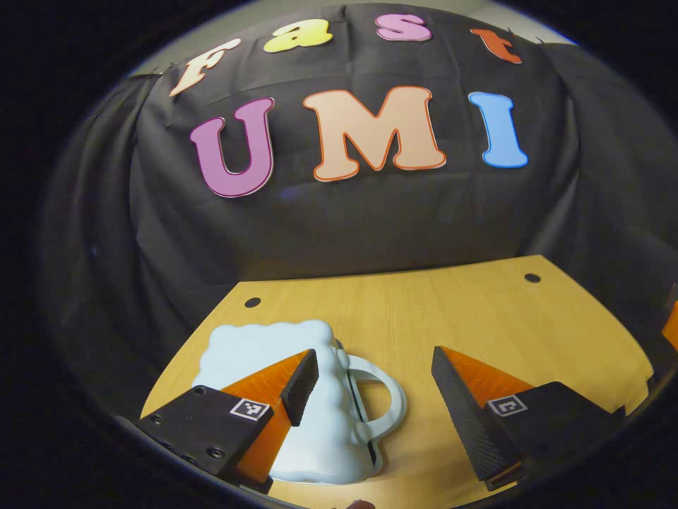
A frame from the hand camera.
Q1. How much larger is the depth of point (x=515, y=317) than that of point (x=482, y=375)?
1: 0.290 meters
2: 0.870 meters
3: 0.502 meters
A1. 1: 0.290 meters

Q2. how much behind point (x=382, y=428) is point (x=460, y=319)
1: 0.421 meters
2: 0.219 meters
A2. 2: 0.219 meters

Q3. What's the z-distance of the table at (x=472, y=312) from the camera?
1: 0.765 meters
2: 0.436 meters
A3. 2: 0.436 meters

